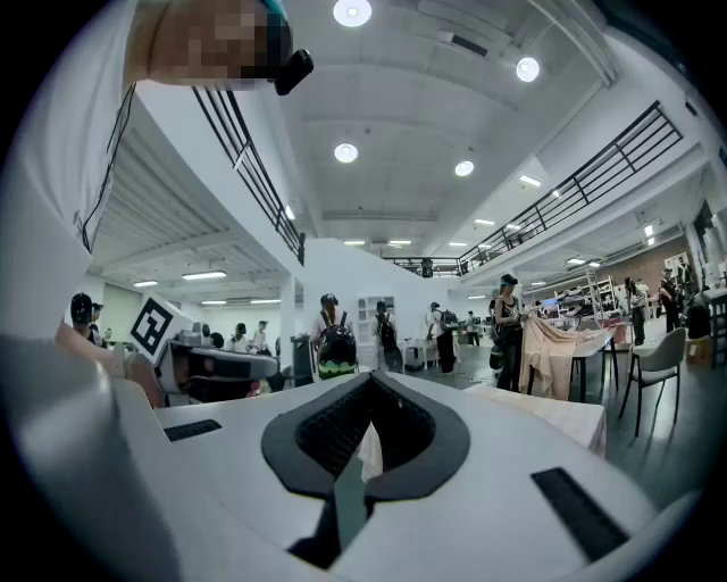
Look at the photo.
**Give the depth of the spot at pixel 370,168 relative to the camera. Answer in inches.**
185.3 inches

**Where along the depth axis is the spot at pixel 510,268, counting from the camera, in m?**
4.035 metres

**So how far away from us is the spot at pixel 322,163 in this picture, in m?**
4.270 metres

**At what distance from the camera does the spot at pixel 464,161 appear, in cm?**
344.8 centimetres

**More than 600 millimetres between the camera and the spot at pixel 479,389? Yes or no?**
yes

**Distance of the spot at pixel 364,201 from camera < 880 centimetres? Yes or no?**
yes

